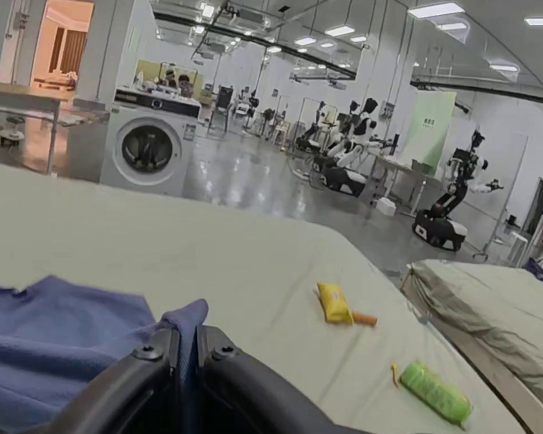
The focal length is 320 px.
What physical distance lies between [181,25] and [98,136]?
5.160 metres

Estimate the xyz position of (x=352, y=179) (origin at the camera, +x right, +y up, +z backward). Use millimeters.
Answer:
(1277, 569, -4997)

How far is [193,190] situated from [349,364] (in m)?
2.781

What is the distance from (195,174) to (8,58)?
5.074 m

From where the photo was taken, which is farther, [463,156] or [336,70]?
[336,70]

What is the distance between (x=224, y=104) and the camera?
777.2cm

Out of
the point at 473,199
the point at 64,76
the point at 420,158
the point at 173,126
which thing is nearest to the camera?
the point at 173,126

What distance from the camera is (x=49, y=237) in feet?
1.922

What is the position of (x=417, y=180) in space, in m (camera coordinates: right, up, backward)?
(2.662, 0.609, -5.579)

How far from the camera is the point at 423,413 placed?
48.5 cm

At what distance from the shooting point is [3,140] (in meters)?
2.474

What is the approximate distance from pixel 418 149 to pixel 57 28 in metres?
7.931

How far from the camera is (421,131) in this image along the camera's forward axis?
522.9cm

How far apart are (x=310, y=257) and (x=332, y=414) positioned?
0.552 meters

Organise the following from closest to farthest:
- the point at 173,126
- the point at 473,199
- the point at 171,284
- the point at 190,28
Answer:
1. the point at 171,284
2. the point at 173,126
3. the point at 473,199
4. the point at 190,28

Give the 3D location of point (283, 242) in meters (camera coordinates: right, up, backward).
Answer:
(0.038, -0.079, -0.999)

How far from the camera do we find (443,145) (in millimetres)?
4706

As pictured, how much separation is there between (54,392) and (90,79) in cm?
708.7

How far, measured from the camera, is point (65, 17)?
5315 mm

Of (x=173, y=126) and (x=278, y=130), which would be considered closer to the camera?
(x=173, y=126)

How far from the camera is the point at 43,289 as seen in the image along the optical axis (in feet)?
1.393

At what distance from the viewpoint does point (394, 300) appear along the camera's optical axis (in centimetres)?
87.4

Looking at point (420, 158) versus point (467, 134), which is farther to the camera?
point (420, 158)
